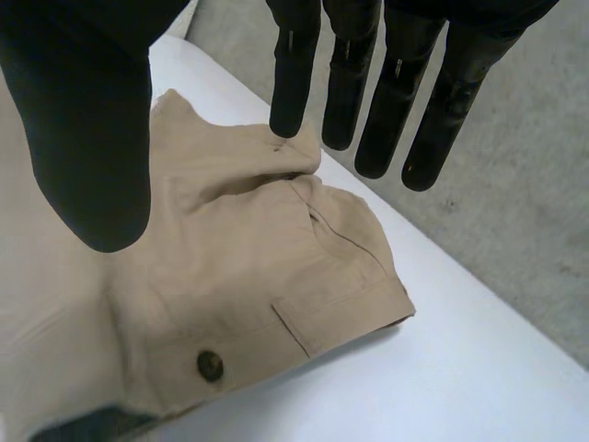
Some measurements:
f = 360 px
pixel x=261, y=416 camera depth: 0.230 metres
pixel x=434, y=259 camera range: 0.628 metres
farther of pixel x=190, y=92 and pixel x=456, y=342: pixel x=190, y=92
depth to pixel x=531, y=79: 0.573 metres
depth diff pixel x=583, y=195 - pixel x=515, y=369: 0.103 metres
